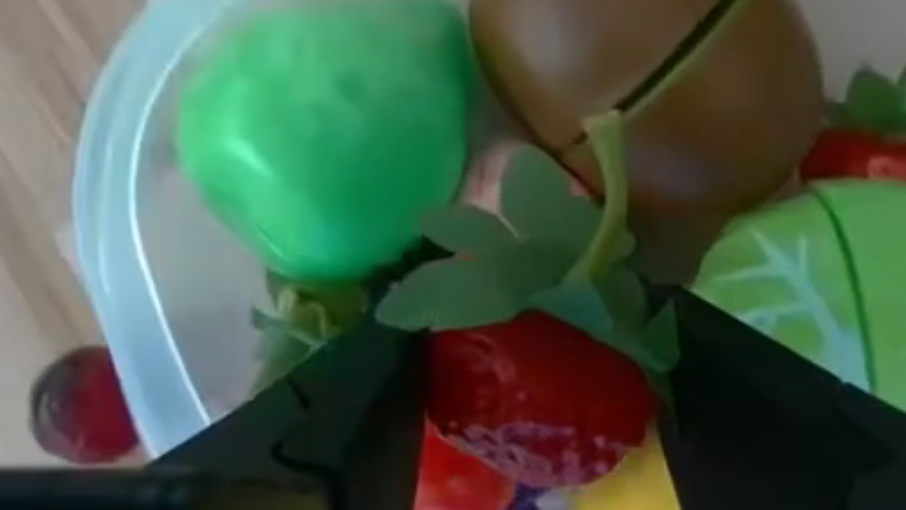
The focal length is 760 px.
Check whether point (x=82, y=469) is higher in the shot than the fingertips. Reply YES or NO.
NO.
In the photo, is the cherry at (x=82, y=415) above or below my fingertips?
Below.
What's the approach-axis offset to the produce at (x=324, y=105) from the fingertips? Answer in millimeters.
Around 16 mm.
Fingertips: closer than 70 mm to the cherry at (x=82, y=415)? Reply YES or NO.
NO.
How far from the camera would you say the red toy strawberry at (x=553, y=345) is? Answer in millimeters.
Around 92 mm.
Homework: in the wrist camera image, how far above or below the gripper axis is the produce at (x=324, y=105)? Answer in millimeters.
Up 29 mm.
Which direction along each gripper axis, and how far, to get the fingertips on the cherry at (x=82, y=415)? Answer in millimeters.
Left 89 mm; down 36 mm; forward 27 mm.
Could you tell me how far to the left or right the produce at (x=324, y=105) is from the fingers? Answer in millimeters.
Left 34 mm.
